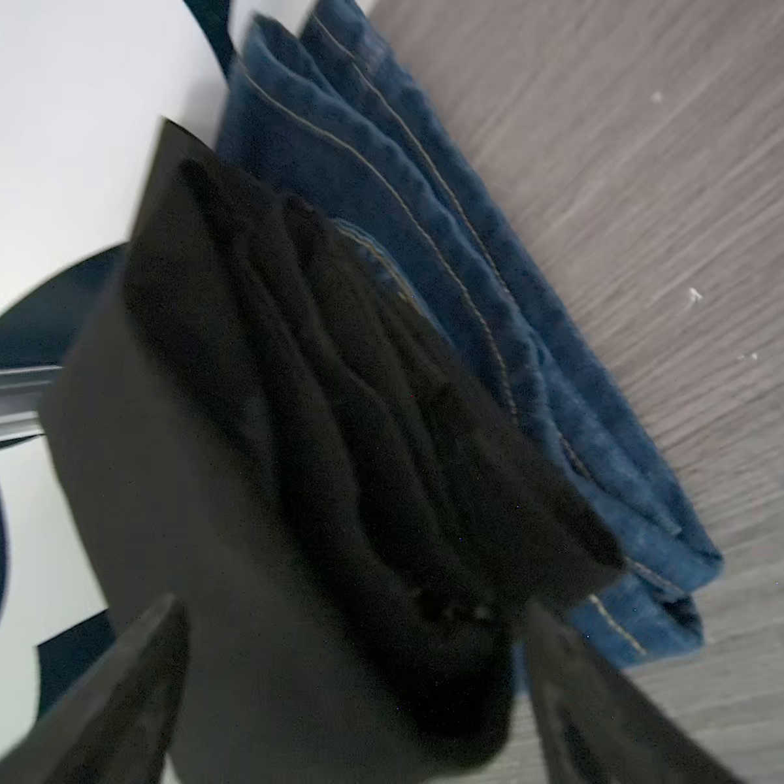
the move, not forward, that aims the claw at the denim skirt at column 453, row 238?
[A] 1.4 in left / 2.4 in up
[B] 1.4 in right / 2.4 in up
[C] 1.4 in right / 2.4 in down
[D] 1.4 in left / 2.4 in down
B
